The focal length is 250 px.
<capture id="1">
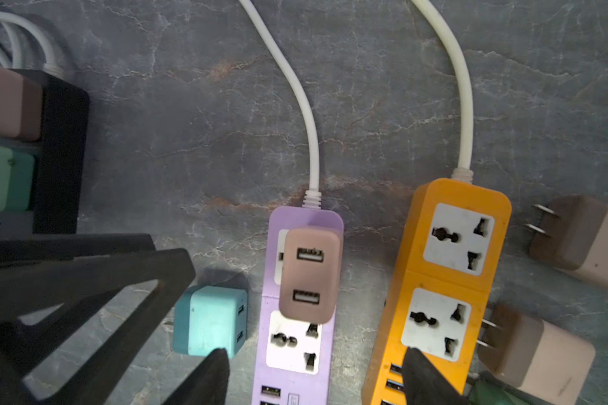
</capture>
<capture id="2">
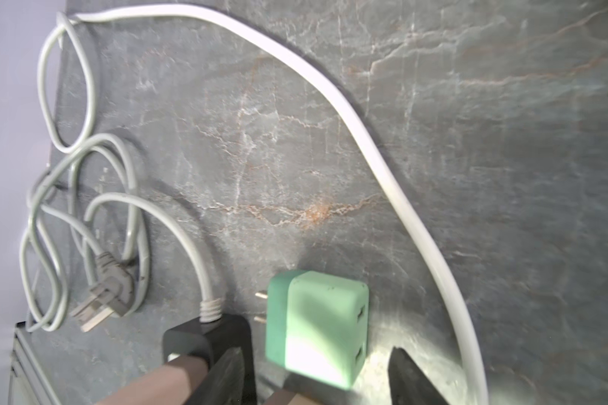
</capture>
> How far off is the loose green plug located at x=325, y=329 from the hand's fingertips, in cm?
1.8
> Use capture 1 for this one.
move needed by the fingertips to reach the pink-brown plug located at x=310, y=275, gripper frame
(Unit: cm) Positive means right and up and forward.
[-0.1, 1.3, 3.1]
